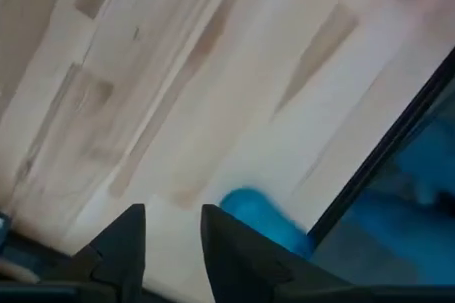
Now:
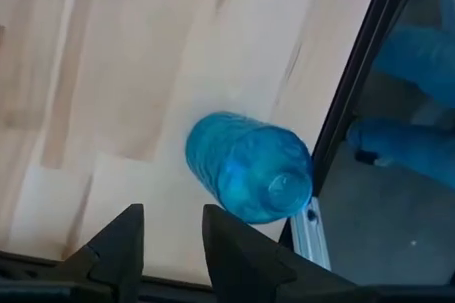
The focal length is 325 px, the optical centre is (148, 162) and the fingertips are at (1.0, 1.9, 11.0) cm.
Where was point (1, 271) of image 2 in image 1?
[50, 263]
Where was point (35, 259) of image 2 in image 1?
[66, 256]
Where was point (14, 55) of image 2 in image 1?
[114, 109]
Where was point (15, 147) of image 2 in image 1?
[92, 174]
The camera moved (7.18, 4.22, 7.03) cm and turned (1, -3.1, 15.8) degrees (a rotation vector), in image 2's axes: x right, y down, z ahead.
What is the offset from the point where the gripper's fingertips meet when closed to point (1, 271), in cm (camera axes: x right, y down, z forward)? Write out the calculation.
Match in image 1: (50, 263)
Lens distortion: small
With the camera's turn undone = (50, 263) rotated by (-1, 3.1, -15.8) degrees = (100, 288)
Shift in x = 100 - 1 = 99 px
Pixels from centre = 100 - 148 = -48 px
Depth = (focal length × move right - pixels from centre × move ahead) / shift = (325 × 7.18 - (-48) × 7.03) / 99 = (2333.5 - (-337.44)) / 99 = 2670.94 / 99 = 27.0 cm
Right of the camera = (x - centre x) × depth / focal length = (1 - 148) × 27.0 / 325 = -12.2 cm
Down from the camera = (y - centre y) × depth / focal length = (271 - 162) × 27.0 / 325 = 9.1 cm
From the fingertips = (right, down, depth) - fingertips = (-12.2, 9.1, 27.0) - (1.0, 1.9, 11.0) = (-13.2, 7.2, 16.0) cm
Between the fingers? no
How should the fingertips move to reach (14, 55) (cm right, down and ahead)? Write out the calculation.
Match in image 1: (114, 109)
Lens distortion: small
With the camera's turn undone = (114, 109) rotated by (-1, 3.1, -15.8) degrees = (119, 124)
Shift in x = 119 - 14 = 105 px
Pixels from centre = 119 - 148 = -29 px
Depth = (focal length × move right - pixels from centre × move ahead) / shift = (325 × 7.18 - (-29) × 7.03) / 105 = (2333.5 - (-203.87)) / 105 = 2537.37 / 105 = 24.2 cm
Right of the camera = (x - centre x) × depth / focal length = (14 - 148) × 24.2 / 325 = -10.0 cm
Down from the camera = (y - centre y) × depth / focal length = (55 - 162) × 24.2 / 325 = -8.0 cm
From the fingertips = (right, down, depth) - fingertips = (-10.0, -8.0, 24.2) - (1.0, 1.9, 11.0) = (-11.0, -9.9, 13.2) cm
Between the fingers? no
